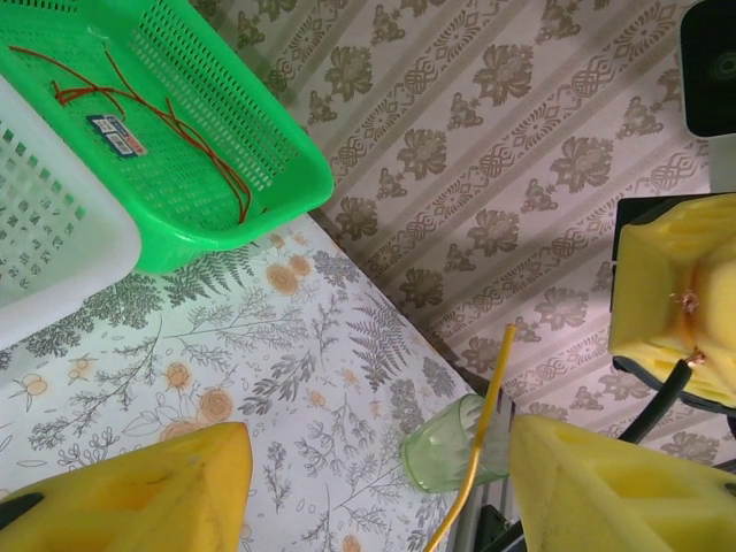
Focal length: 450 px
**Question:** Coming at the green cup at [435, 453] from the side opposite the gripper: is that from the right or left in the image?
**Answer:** Right

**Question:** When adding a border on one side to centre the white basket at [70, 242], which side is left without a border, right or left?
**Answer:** Right

